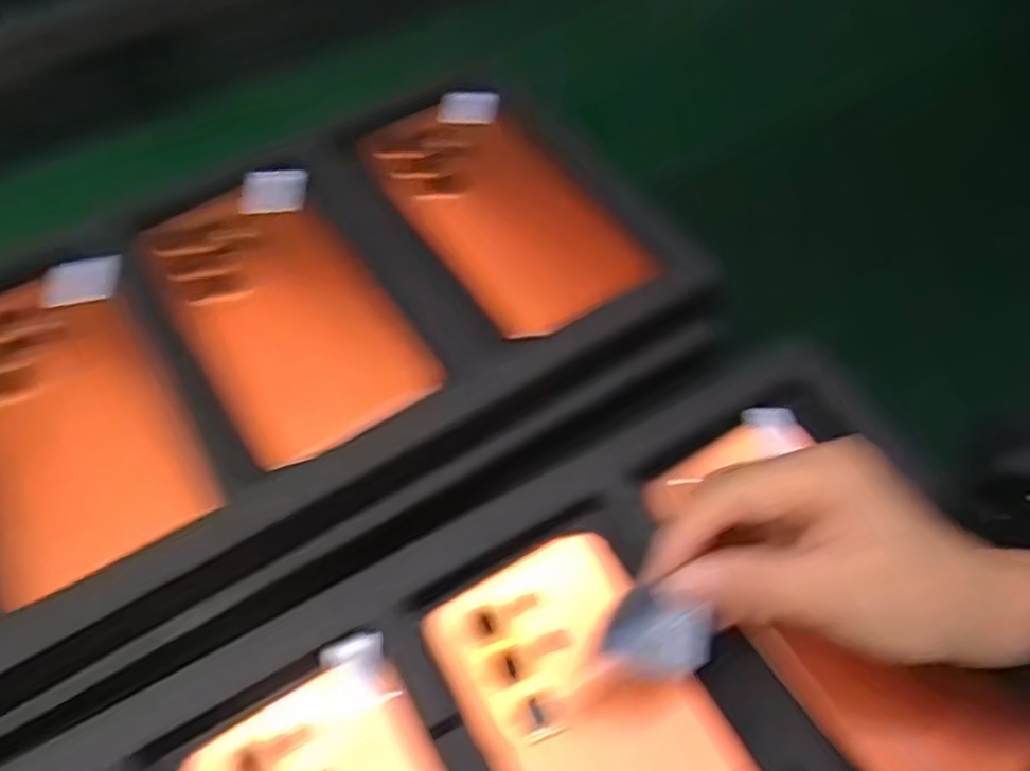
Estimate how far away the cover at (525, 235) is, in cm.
40.5
